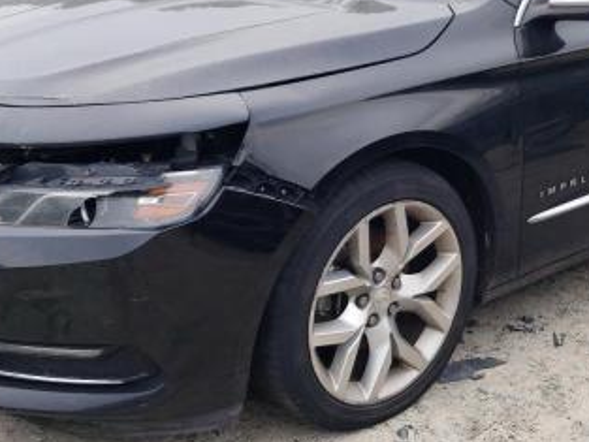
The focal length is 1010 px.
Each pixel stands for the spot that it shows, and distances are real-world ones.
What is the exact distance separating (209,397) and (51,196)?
0.64 metres

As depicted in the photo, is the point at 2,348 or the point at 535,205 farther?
the point at 535,205

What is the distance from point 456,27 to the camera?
2943 mm

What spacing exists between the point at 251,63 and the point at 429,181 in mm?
636

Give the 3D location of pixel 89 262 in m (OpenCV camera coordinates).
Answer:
(-0.47, 0.09, 2.38)

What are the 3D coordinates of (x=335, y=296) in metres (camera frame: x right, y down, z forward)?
(0.12, 0.21, 2.83)

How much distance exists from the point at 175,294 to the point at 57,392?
15.2 inches

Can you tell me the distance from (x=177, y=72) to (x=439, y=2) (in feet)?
3.13

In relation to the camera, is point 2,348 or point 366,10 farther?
point 366,10

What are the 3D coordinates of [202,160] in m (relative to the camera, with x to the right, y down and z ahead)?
(-0.22, -0.15, 2.47)

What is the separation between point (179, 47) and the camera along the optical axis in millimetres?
2681

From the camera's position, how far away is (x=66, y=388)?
254 centimetres

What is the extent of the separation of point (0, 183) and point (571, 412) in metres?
1.78

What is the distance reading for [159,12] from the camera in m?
3.03

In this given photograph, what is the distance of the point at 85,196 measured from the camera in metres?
2.42

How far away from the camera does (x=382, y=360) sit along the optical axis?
9.55 ft

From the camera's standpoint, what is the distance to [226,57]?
2606 mm

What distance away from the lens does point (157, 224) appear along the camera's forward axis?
240 cm

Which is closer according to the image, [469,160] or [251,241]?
[251,241]

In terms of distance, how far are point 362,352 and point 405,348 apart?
131 mm

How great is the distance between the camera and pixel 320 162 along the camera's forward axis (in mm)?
2563
